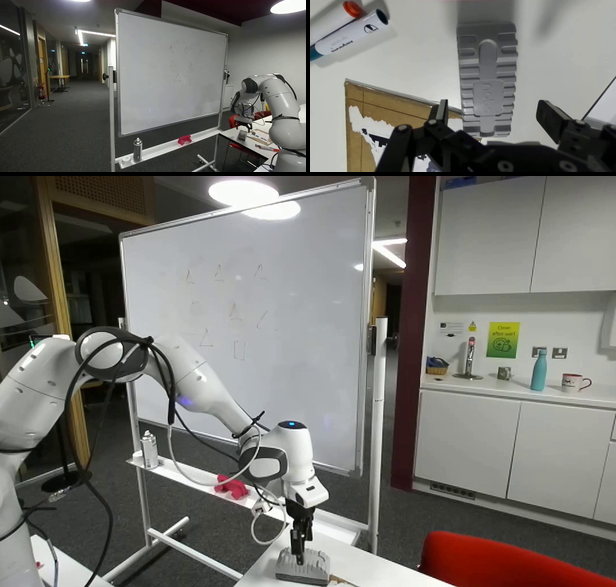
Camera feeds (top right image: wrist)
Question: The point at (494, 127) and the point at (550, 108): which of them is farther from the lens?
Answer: point at (494, 127)

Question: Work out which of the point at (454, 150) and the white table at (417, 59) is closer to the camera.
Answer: point at (454, 150)

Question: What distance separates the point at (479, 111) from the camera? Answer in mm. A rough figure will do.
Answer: 174

